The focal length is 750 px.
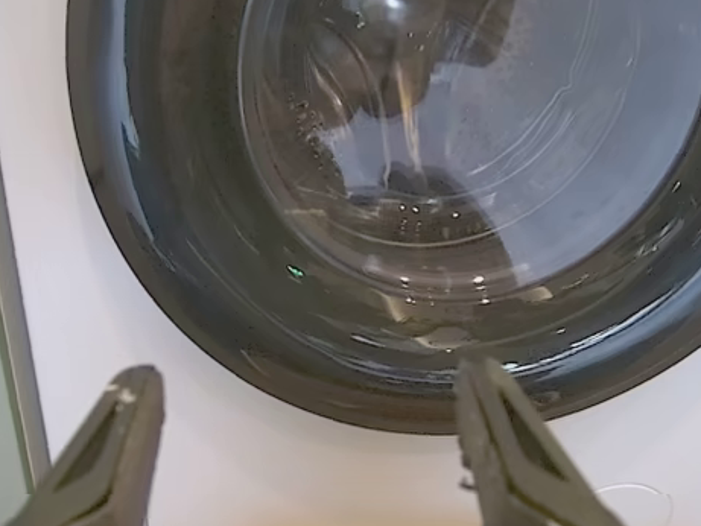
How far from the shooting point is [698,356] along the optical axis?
23.53 inches

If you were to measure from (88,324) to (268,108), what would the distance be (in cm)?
20.2

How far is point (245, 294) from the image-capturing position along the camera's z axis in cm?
50.8

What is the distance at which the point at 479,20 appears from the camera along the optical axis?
18.76 inches

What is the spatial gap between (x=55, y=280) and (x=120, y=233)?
0.080 meters

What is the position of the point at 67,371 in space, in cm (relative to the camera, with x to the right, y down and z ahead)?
(-21.0, 8.1, 54.6)

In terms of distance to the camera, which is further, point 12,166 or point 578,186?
point 578,186

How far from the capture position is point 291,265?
518 millimetres

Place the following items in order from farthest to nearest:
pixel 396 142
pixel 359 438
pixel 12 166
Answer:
pixel 359 438 → pixel 396 142 → pixel 12 166

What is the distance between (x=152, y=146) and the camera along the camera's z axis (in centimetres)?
45.1

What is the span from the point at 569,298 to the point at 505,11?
20.4 centimetres

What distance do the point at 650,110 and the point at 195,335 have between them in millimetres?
340

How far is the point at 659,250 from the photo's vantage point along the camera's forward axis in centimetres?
52.1

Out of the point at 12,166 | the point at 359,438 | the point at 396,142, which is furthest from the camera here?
the point at 359,438

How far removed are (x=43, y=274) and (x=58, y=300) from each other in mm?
22

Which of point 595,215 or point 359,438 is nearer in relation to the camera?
point 595,215

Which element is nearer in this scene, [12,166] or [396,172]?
[12,166]

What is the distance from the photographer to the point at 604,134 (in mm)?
514

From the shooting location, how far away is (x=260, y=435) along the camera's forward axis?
0.590 metres

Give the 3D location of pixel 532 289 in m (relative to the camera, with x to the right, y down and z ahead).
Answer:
(0.132, 0.020, 0.543)

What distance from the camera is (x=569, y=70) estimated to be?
0.495 meters

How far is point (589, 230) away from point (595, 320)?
0.065 m

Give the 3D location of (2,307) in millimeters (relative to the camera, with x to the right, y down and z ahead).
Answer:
(-249, 32, 525)
